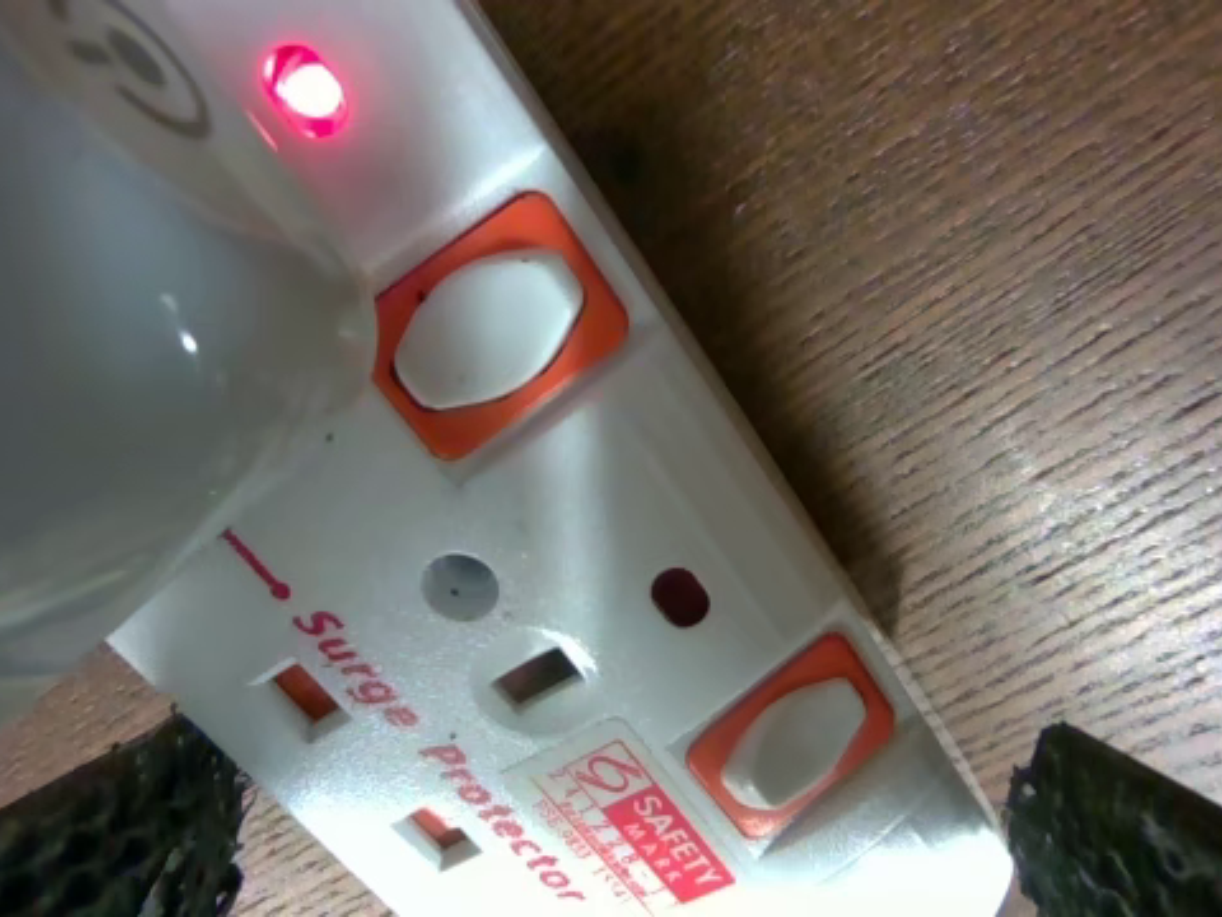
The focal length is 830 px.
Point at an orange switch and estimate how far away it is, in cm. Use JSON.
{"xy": [500, 317], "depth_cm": 7.1}
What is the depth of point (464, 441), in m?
0.07
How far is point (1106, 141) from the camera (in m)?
0.09
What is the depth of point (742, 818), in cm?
9.0
